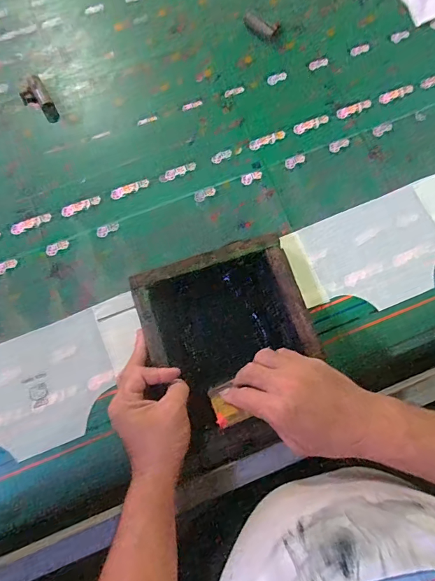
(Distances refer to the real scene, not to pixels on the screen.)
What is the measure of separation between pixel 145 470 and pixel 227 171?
1.407 ft

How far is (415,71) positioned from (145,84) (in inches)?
17.58

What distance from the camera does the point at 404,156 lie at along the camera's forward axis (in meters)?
0.627

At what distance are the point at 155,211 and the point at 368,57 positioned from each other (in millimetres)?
447

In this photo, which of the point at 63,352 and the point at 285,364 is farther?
the point at 63,352

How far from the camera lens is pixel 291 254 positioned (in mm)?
574

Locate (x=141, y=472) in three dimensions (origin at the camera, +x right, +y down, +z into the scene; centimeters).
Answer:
(-7.9, 18.9, 41.1)

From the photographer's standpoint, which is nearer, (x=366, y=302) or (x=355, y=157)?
(x=366, y=302)

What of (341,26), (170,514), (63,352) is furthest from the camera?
(341,26)

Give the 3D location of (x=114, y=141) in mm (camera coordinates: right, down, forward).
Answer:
(-166, -239, 634)

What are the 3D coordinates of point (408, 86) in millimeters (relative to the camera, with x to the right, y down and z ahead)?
(313, -334, 647)

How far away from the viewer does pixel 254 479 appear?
0.482 meters

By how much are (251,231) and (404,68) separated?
0.389m

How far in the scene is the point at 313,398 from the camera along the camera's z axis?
387 millimetres

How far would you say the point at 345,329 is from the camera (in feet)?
1.823

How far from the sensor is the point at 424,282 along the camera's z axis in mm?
559

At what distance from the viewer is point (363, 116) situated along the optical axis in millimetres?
632

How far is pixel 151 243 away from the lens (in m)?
0.576

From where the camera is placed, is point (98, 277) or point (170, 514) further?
point (98, 277)

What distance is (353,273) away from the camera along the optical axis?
1.867 feet

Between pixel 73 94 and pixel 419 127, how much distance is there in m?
0.566

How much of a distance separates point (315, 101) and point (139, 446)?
577 mm

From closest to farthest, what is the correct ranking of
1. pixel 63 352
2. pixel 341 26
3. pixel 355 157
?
1. pixel 63 352
2. pixel 355 157
3. pixel 341 26
